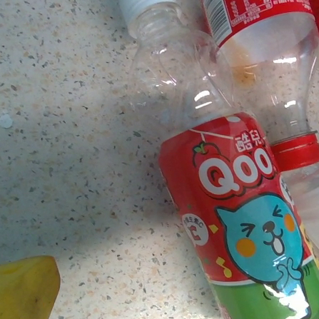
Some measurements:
Q1. does the Qoo bottle seen at [248, 228] fall within 0.08 m of gripper tips
A1. Yep.

